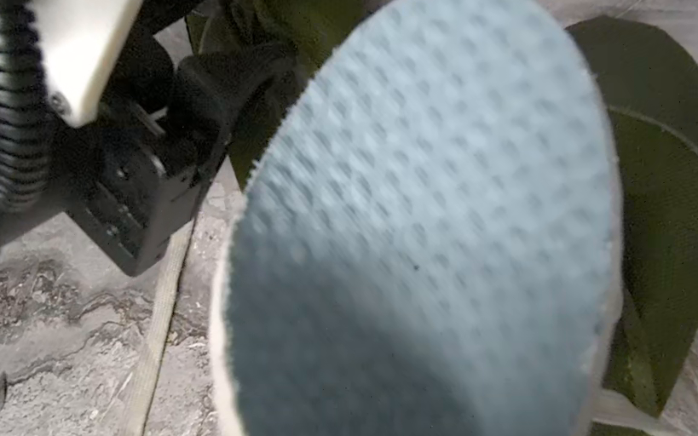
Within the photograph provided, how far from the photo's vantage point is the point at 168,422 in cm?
29.7

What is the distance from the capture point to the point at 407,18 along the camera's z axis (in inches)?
3.54

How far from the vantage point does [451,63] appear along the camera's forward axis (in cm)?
8.6

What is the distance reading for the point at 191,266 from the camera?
31.8cm

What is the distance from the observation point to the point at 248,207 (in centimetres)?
9.3

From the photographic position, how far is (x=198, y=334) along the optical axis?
303 millimetres

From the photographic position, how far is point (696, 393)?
20.3 centimetres

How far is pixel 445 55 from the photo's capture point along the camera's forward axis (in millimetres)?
87
